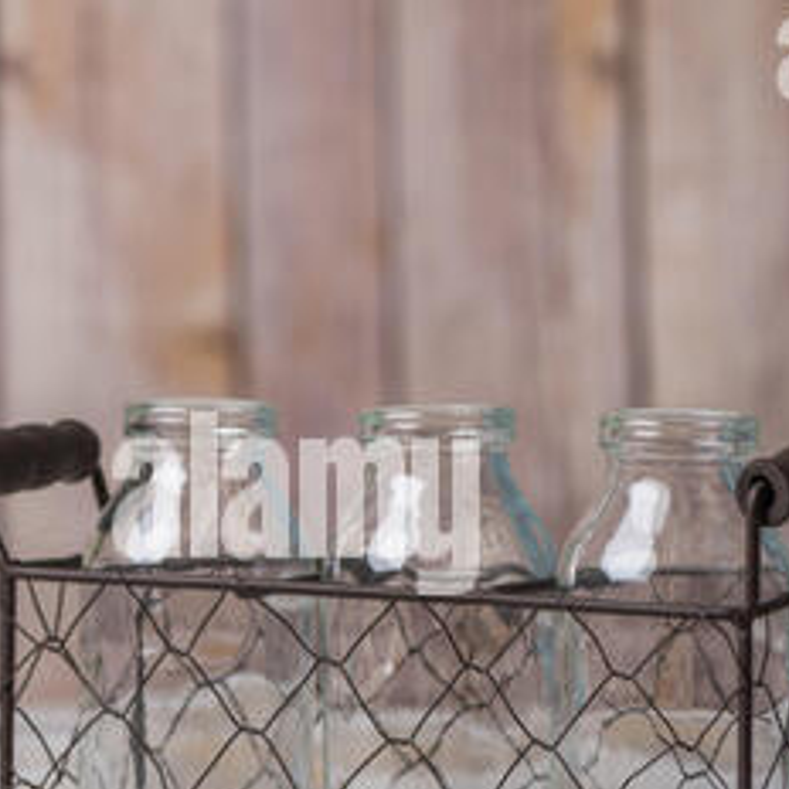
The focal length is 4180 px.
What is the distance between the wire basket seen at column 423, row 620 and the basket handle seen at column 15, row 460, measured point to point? 11.9 cm.
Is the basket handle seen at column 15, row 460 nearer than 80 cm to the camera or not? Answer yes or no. No.
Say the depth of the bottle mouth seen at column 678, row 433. 105.2 cm.
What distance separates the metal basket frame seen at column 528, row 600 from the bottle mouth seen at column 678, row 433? 6.1 cm.
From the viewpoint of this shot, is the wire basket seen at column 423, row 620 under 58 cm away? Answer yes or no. No.
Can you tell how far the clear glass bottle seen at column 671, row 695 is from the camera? 106.2 cm.
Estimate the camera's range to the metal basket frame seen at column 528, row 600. 102.9 cm.
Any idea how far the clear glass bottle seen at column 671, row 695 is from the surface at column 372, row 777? 8.0 cm.
